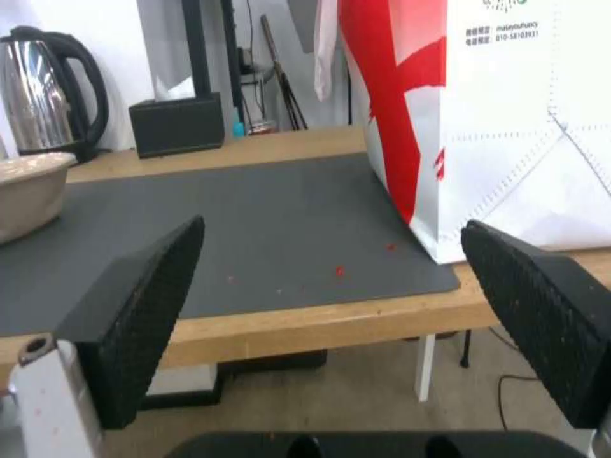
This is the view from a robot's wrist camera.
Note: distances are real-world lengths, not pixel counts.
Query: Now find how far the point at [216, 301] is from the point at [71, 255].
Result: 0.220 metres
Query: What's the z-distance of the point at [314, 230] from the camera?
Result: 0.379 metres
Query: what depth is the point at [542, 203] at
Result: 0.274 metres
Query: Estimate the camera's range to the point at [71, 255].
Result: 0.366 metres
Query: Of the point at [495, 334] and the point at [216, 301], which is a longer way from the camera?
Result: the point at [495, 334]
